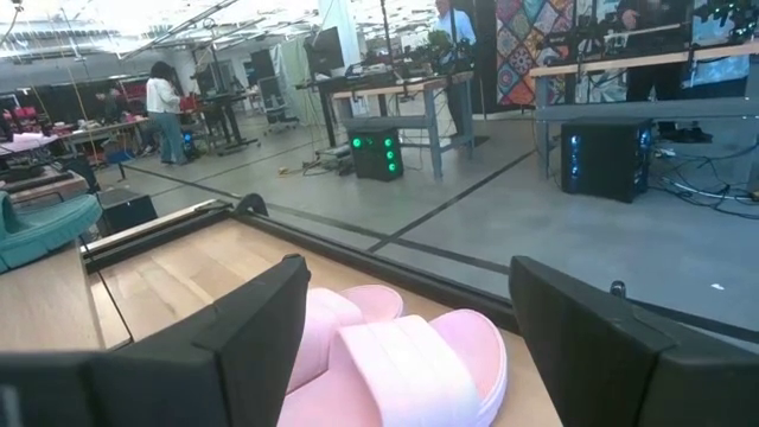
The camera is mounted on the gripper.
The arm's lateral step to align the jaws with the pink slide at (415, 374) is 0.015 m to the right.
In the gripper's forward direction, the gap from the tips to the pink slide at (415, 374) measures 0.098 m.
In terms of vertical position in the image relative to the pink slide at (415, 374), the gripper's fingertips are further up.
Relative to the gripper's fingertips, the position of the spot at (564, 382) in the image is lower.
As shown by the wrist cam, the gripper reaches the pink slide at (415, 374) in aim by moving down.
